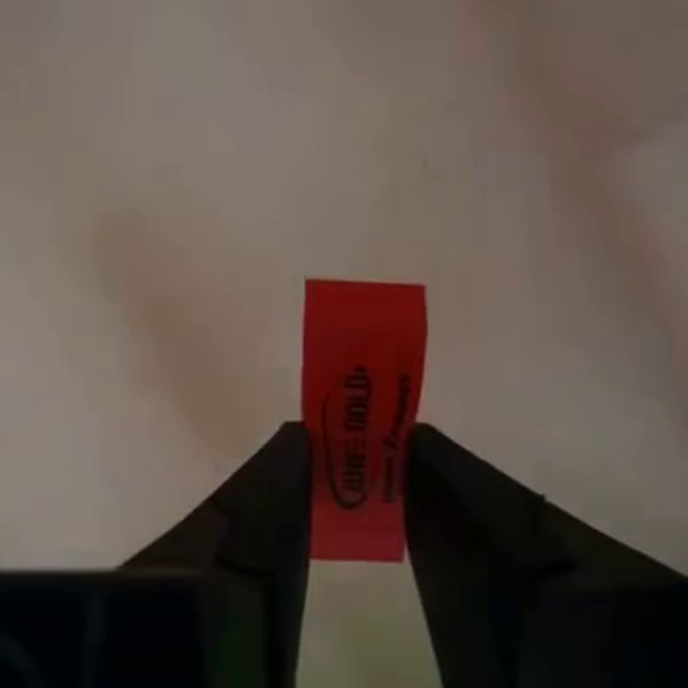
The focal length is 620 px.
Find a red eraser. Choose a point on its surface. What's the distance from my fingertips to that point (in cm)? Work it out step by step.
Where the fingertips would meet: at (367, 457), depth ≈ 11.0 cm
Red eraser: at (362, 383), depth ≈ 9.5 cm
Forward = object depth - fingertip depth = 9.5 - 11.0 = -1.5 cm
Right of the fingertips ≈ -0.2 cm
Down from the fingertips ≈ -1.4 cm
Distance = √(forward² + right² + down²) = √((-1.5)² + (-0.2)² + (-1.4)²) = 2.1 cm
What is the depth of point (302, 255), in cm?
17.6
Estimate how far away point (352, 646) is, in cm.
20.7
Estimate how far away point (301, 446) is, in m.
0.09
